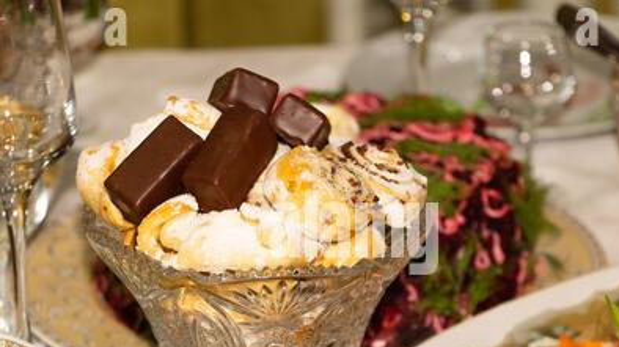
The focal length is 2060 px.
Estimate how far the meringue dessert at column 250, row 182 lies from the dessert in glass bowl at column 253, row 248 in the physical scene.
around 4.7 cm
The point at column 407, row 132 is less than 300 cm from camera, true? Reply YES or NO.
YES
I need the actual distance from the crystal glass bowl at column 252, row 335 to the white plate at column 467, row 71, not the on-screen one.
around 64.9 cm
